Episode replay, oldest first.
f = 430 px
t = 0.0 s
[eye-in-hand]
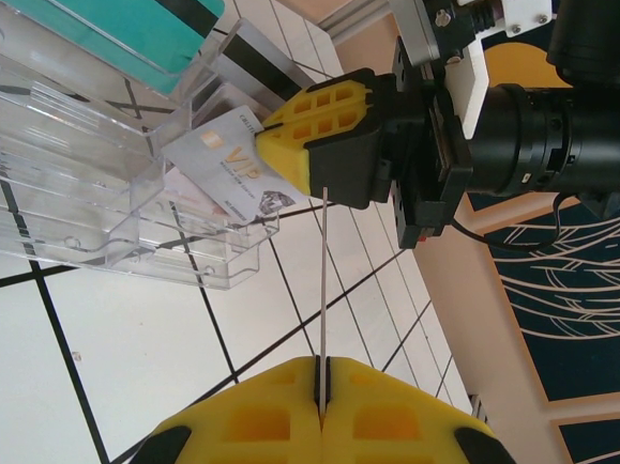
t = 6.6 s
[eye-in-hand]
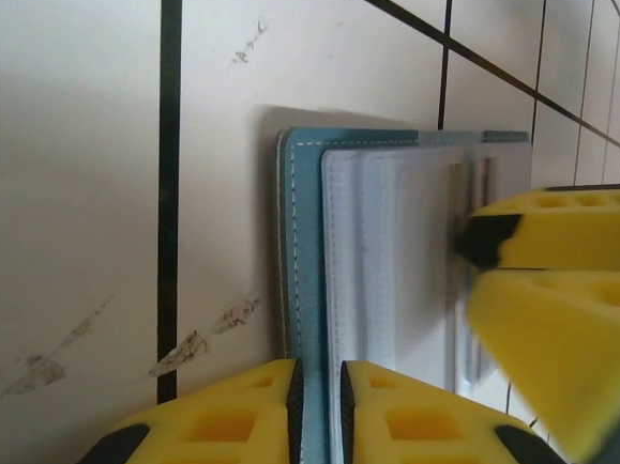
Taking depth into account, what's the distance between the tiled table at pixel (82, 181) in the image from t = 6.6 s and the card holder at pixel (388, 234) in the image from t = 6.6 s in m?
0.068 metres
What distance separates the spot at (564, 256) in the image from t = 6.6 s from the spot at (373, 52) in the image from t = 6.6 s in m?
0.086 metres
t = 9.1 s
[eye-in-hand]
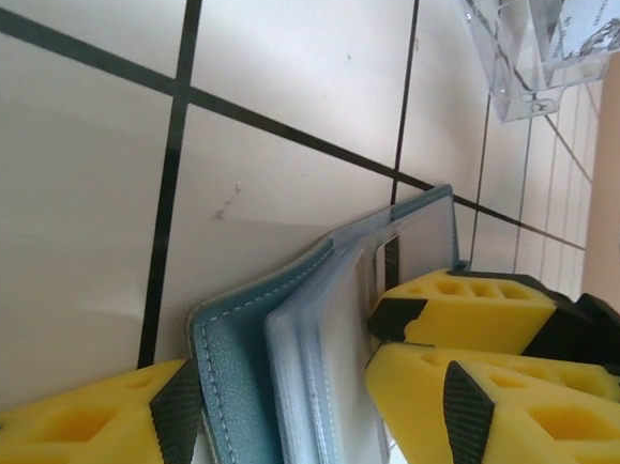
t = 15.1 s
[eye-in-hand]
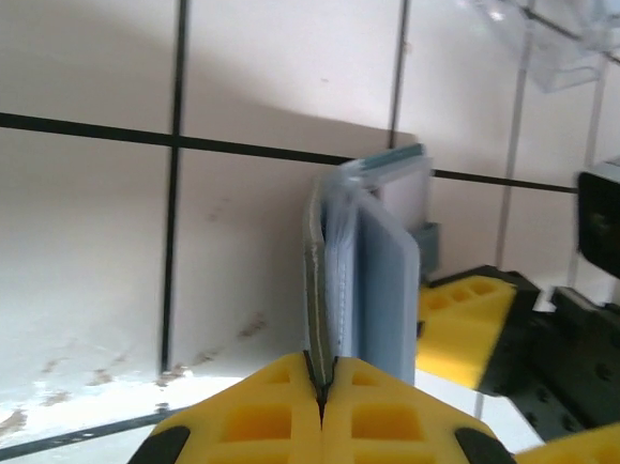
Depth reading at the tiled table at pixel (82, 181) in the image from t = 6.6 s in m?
0.066 metres
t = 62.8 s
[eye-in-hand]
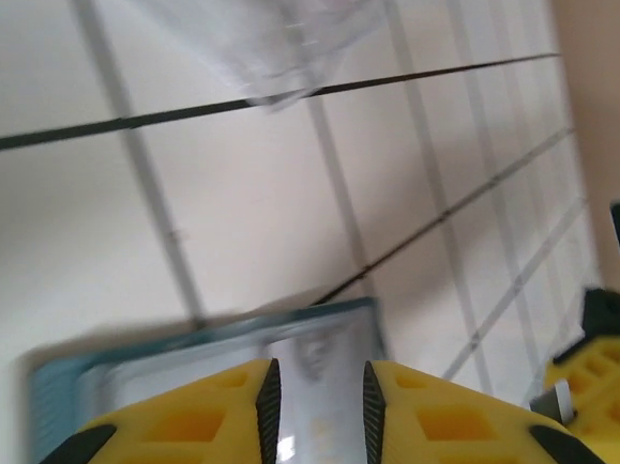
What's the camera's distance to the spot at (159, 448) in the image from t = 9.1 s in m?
0.074 metres
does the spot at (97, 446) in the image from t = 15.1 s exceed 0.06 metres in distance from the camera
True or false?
true
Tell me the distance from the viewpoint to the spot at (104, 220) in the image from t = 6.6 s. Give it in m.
0.069 metres
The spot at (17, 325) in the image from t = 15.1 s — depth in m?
0.128 metres
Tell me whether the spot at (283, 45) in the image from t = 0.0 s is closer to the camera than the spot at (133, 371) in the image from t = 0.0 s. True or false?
false
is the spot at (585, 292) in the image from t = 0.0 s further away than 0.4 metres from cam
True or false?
true
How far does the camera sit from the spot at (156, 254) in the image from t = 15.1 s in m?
0.147 metres
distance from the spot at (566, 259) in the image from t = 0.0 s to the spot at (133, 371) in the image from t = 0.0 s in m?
0.685 metres
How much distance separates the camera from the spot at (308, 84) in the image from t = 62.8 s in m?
0.216 metres
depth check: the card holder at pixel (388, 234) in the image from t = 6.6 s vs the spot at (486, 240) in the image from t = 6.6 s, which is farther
the spot at (486, 240) in the image from t = 6.6 s
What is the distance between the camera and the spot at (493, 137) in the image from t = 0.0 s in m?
0.206 metres
